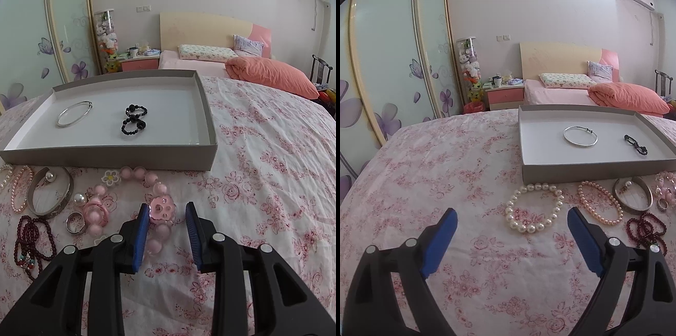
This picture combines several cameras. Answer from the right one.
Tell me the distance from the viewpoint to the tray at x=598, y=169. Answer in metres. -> Roughly 0.181 metres
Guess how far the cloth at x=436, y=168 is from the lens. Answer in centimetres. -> Roughly 25.6 centimetres
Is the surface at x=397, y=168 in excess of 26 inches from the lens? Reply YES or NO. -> NO
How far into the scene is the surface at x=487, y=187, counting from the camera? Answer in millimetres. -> Roughly 212 millimetres
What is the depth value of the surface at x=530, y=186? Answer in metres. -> Roughly 0.199 metres
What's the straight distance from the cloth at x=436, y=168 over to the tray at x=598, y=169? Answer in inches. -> Roughly 10.0 inches
